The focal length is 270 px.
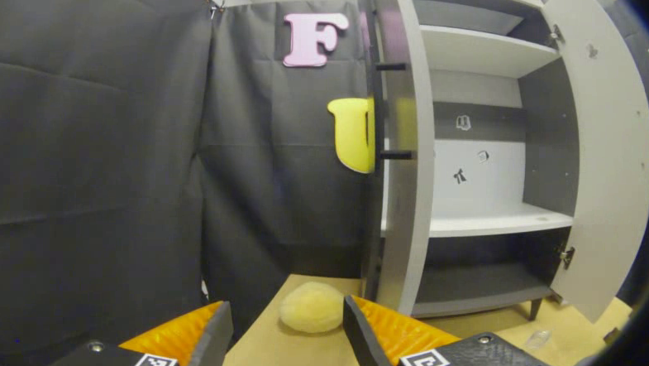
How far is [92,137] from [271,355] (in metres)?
0.770

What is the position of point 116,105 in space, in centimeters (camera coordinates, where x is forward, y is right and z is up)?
(55.1, -58.4, 24.7)

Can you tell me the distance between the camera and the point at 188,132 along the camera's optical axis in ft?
2.856

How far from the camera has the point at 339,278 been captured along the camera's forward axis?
1005 mm

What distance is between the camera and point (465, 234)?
1.570 ft

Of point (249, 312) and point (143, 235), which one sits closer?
point (143, 235)

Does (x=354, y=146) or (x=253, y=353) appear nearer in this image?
(x=253, y=353)

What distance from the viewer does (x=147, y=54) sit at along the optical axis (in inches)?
24.88

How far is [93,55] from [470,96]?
1119 mm

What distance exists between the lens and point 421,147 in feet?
0.688

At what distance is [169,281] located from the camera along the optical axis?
741 mm

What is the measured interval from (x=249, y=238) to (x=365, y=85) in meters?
0.811

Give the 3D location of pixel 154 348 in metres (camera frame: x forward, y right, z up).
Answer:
(0.076, -0.070, -0.085)

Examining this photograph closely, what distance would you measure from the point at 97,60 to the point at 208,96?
514 millimetres

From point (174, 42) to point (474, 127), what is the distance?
1.103 meters

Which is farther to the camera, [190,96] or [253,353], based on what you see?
[190,96]

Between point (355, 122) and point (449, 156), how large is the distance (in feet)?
1.180

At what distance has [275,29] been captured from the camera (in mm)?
980

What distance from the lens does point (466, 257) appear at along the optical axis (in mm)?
716

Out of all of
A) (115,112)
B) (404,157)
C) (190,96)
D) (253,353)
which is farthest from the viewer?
(190,96)

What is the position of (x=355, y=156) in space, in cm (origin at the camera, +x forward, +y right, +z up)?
(92.4, 11.2, 10.6)

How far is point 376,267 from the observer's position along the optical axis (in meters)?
0.493

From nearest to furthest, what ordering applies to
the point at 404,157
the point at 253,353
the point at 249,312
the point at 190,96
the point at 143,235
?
the point at 404,157 < the point at 253,353 < the point at 143,235 < the point at 190,96 < the point at 249,312
